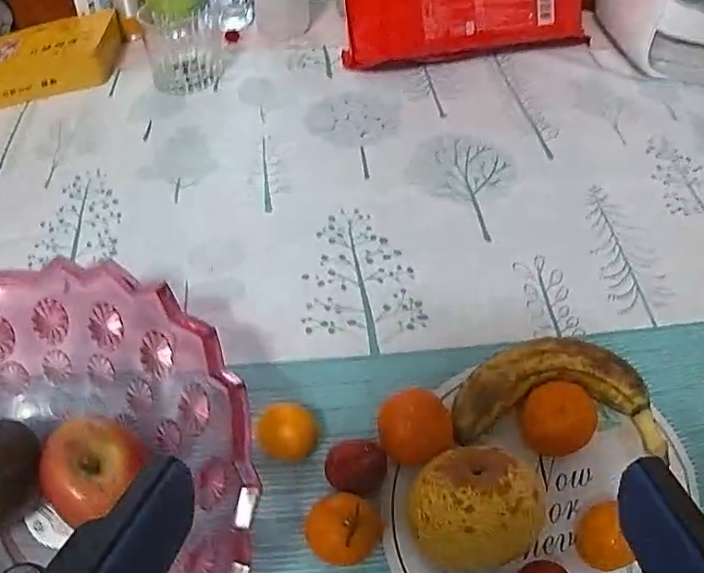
Could you tell me how far apart the banana located at (x=549, y=371) and the red plum located at (x=357, y=467) really are?
5.1 in

Give me the range from the camera to the red apple located at (x=86, y=467).
10.2 in

From the point at (x=326, y=317), how far is the red apple located at (x=86, y=467)?
7.4 in

For the yellow box located at (x=46, y=60) and the banana located at (x=549, y=371), whose distance to the camera is larger?
The yellow box

Find the distance between the yellow pear located at (x=475, y=509) and the point at (x=667, y=349).
8.5 in

